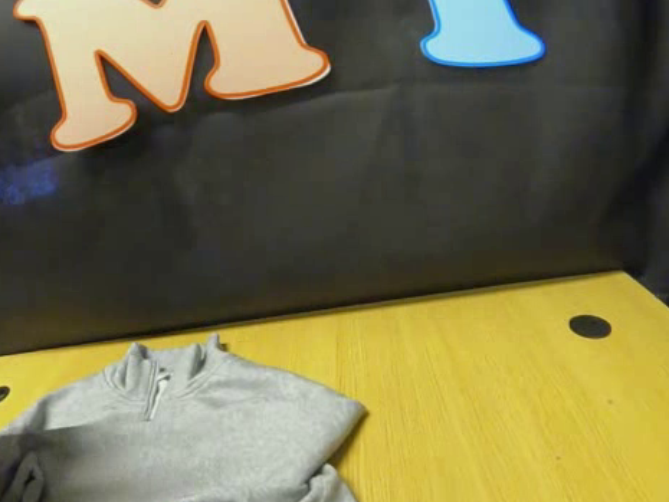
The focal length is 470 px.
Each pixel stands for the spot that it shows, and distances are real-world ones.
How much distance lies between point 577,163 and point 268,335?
0.518 meters

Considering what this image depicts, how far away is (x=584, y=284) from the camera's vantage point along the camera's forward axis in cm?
60.8

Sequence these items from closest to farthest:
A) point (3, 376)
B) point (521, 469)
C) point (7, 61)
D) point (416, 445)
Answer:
1. point (521, 469)
2. point (416, 445)
3. point (7, 61)
4. point (3, 376)

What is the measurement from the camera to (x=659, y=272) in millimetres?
627

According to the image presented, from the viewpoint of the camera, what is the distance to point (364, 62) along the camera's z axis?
0.543 m

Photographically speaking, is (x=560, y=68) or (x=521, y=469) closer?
(x=521, y=469)

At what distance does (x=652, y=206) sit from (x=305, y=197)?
1.769ft

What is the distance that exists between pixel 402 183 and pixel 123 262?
408 millimetres

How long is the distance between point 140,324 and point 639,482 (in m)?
0.683

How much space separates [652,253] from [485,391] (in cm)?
45.8

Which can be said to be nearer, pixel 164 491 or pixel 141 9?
pixel 164 491

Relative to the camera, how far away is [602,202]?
602 mm

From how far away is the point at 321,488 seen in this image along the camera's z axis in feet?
0.962

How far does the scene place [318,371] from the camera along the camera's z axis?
503 millimetres

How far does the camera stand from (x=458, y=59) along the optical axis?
54.1 cm

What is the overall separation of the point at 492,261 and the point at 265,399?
0.384 meters

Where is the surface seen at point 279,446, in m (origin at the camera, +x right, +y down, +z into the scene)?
(-0.045, 0.185, 0.353)

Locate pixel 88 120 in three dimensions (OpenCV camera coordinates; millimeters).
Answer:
(-317, -216, 535)

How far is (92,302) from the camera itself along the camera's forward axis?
640 millimetres

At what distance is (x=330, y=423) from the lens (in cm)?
37.1

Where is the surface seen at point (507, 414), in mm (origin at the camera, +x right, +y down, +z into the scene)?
(164, 163, 379)

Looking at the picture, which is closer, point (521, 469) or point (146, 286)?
point (521, 469)

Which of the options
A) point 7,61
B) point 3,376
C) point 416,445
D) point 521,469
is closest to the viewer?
point 521,469
